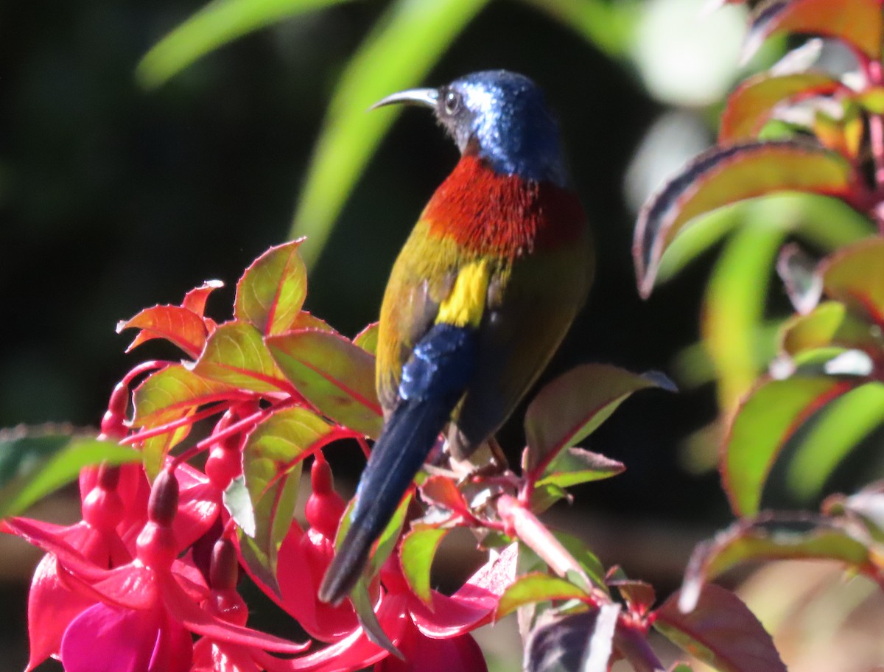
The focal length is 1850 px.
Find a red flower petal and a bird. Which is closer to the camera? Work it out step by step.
Red flower petal: pixel (216, 624), depth ≈ 26.9 cm
Bird: pixel (468, 295), depth ≈ 31.6 cm
Depths: 26.9 < 31.6
Answer: red flower petal
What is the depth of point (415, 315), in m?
0.314
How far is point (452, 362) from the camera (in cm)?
30.4
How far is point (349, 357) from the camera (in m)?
0.272
